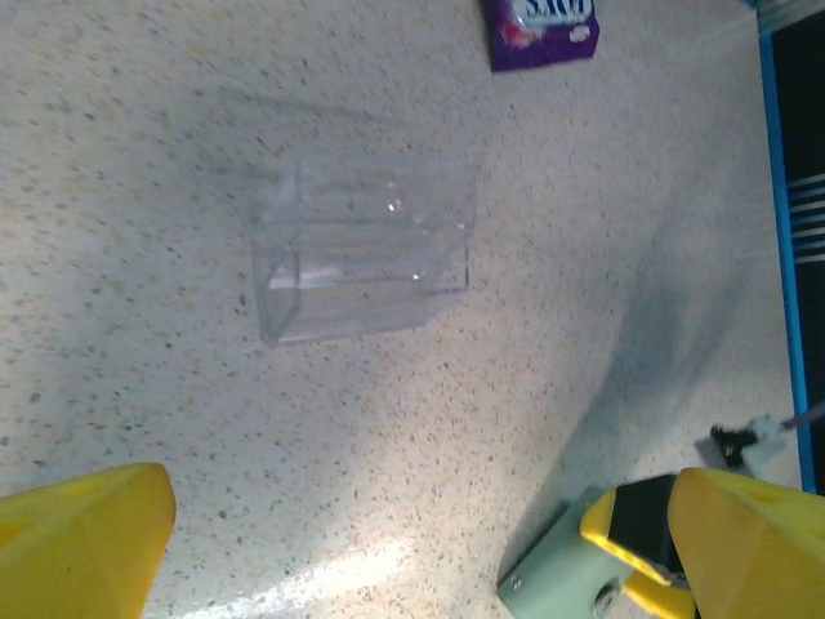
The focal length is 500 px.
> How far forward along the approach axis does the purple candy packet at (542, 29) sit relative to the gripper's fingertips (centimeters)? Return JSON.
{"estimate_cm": 36.9}
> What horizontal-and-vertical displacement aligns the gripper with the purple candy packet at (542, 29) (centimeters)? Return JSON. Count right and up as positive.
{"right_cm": 9.1, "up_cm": 9.0}
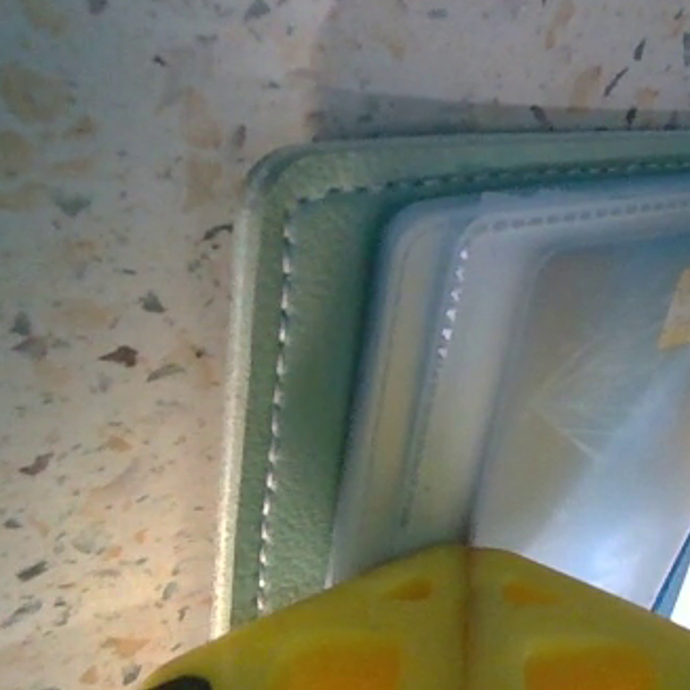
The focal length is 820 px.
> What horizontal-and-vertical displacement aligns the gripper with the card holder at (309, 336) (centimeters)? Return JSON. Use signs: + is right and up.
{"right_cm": -1.4, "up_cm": 3.6}
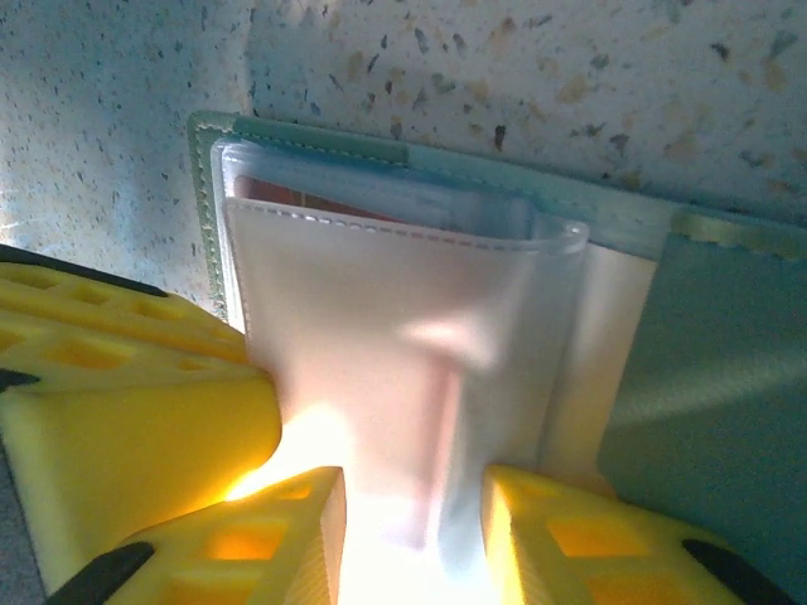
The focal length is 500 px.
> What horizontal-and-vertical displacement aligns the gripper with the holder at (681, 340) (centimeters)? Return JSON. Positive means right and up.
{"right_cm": 3.4, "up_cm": 4.1}
